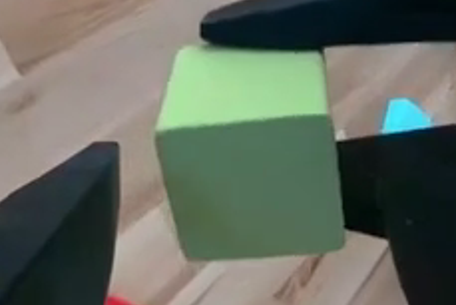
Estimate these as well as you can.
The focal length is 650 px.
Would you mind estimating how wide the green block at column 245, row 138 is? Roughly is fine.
Just about 3 centimetres.
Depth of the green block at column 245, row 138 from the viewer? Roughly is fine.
I'd estimate 12 centimetres.
